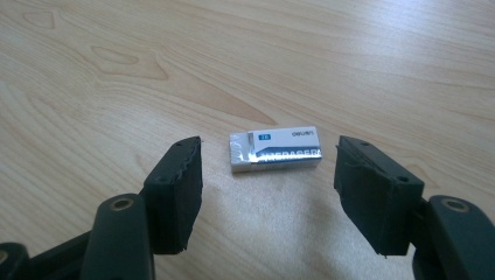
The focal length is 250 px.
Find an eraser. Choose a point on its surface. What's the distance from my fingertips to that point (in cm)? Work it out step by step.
Where the fingertips would meet: at (267, 154), depth ≈ 11.2 cm
Eraser: at (270, 148), depth ≈ 12.0 cm
Ahead = object depth - fingertip depth = 12.0 - 11.2 = 0.8 cm
Right of the fingertips ≈ 0.2 cm
Down from the fingertips ≈ -0.2 cm
Straight-line distance = sqrt(ahead^2 + right^2 + down^2) = sqrt(0.8^2 + 0.2^2 + (-0.2)^2) = 0.8 cm
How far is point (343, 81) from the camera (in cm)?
15.1
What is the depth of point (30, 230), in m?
0.115
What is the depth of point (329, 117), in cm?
14.0
